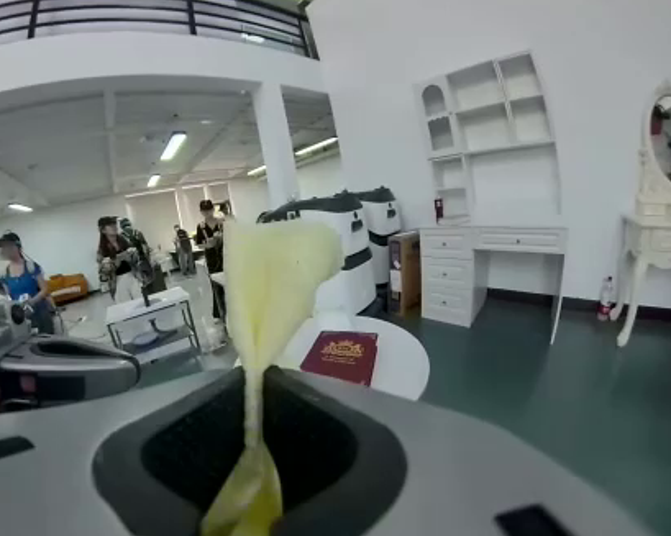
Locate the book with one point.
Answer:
(342, 358)
